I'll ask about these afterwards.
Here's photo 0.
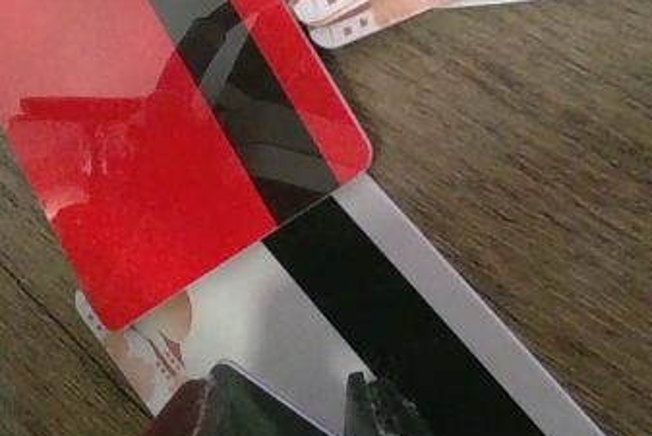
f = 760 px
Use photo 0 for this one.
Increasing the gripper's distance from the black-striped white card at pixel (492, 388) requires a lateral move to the left.
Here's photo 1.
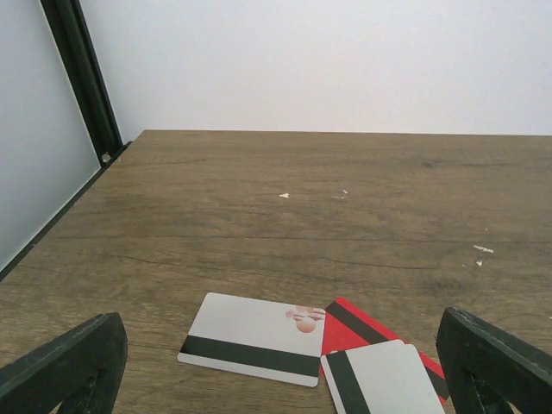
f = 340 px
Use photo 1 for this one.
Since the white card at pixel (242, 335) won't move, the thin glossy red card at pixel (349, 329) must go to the left in the image to meet it.
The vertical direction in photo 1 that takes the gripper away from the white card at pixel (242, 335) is up.
